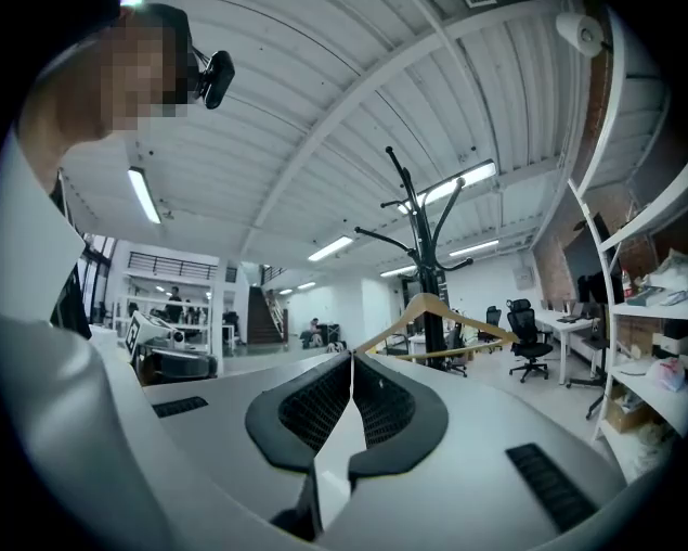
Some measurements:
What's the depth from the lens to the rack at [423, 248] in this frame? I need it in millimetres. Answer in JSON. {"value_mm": 413}
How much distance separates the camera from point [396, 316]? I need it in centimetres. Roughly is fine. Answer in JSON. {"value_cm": 483}
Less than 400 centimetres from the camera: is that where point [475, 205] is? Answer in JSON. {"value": true}
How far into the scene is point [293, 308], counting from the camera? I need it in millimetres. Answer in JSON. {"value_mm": 5839}
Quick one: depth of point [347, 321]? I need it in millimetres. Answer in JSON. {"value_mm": 4640}
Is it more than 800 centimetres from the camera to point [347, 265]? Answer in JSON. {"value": false}
